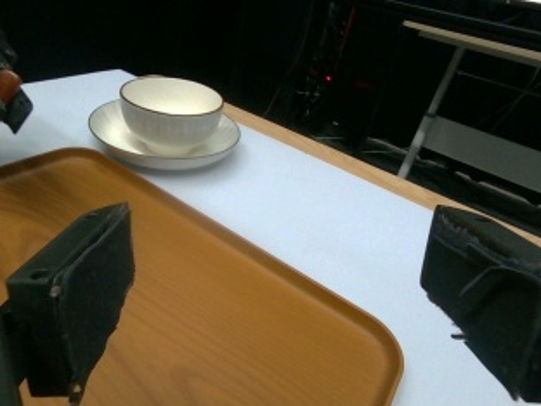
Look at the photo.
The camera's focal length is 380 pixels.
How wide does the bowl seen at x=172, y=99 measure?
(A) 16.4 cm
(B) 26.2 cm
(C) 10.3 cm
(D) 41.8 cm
C

